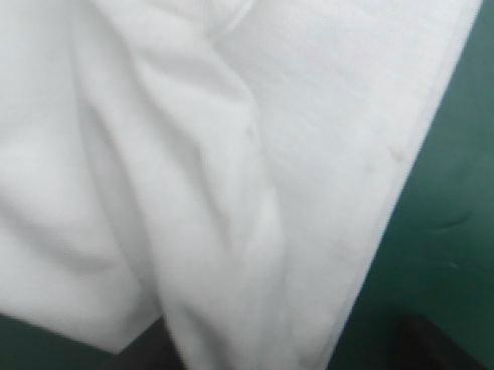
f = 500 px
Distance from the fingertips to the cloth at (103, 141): 66 mm.
